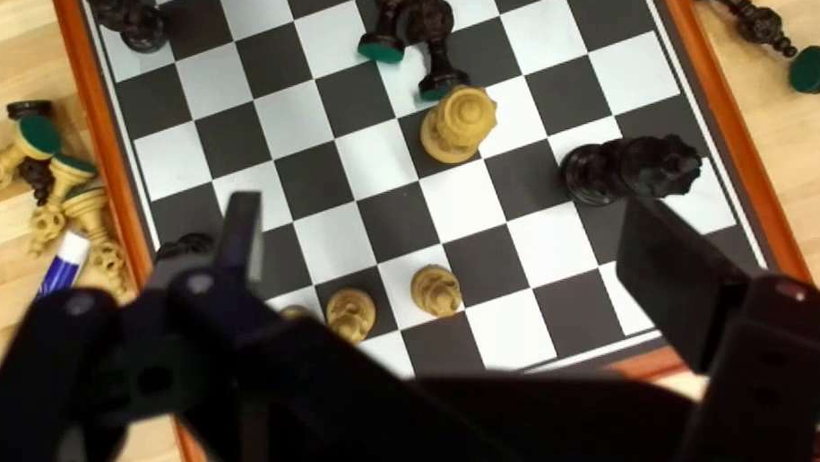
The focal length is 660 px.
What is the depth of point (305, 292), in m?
0.391
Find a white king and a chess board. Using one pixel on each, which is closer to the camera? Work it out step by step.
White king: at (459, 123), depth ≈ 29.8 cm
Chess board: at (708, 57), depth ≈ 39.1 cm
Comparison: 29.8 < 39.1
Closer to the camera: white king
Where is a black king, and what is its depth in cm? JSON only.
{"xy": [634, 169], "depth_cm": 29.0}
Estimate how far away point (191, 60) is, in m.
0.412
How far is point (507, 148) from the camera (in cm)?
38.9
